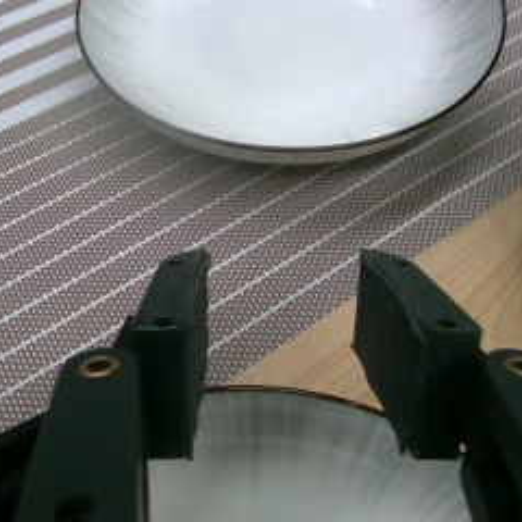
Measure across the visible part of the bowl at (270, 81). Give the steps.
Real size ≈ 14.3 cm
Opposite edges: (103, 81), (481, 81)
Size in the image = 481 - 103 = 378 px
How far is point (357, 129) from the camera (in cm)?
19.4
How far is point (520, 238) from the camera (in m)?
0.179
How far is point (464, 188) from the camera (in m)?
0.190
